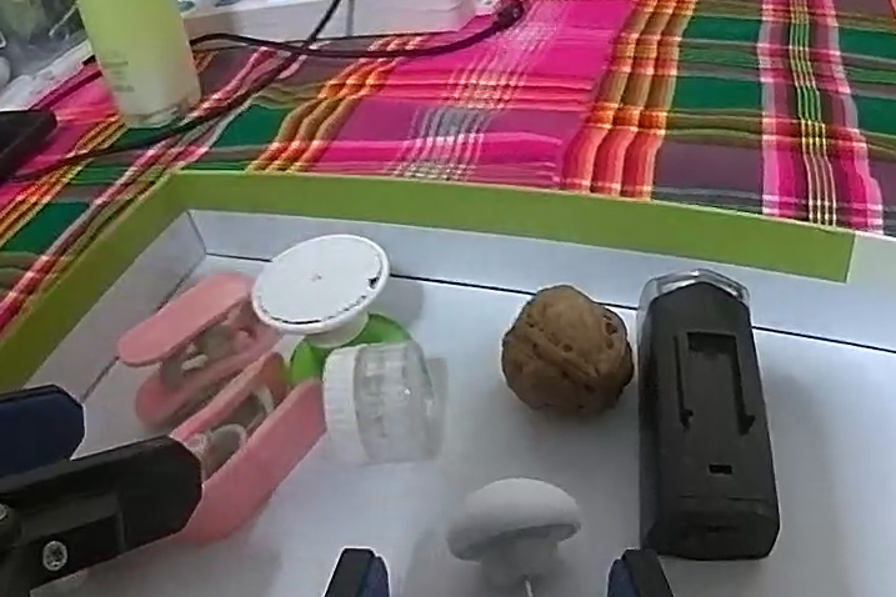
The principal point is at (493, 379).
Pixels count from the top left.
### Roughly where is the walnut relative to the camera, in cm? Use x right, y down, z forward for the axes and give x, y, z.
(1.7, -0.5, 16.2)

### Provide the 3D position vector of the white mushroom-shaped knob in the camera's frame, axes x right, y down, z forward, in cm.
(0.4, 2.6, 13.6)

